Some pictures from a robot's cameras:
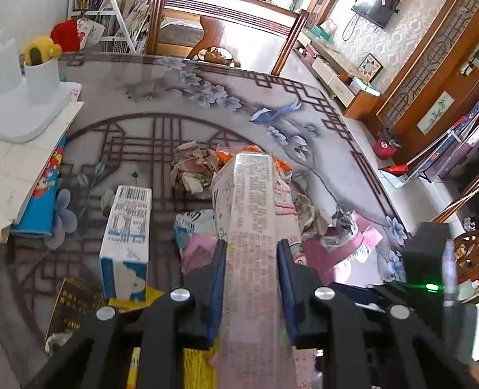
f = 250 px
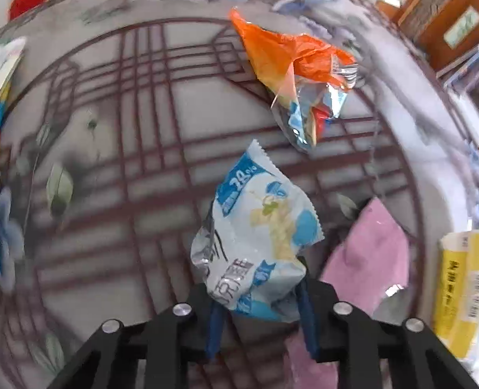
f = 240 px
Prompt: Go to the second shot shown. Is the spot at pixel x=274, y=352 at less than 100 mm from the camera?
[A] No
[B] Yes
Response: [A] No

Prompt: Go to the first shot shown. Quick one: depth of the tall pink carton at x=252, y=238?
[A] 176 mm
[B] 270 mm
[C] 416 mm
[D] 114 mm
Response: [D] 114 mm

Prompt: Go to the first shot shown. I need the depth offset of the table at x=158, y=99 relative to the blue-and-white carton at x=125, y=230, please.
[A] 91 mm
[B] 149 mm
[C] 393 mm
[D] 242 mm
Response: [D] 242 mm

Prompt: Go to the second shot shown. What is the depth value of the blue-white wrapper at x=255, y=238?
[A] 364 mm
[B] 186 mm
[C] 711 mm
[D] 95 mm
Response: [D] 95 mm

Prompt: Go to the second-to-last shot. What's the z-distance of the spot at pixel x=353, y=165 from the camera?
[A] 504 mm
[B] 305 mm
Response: [A] 504 mm

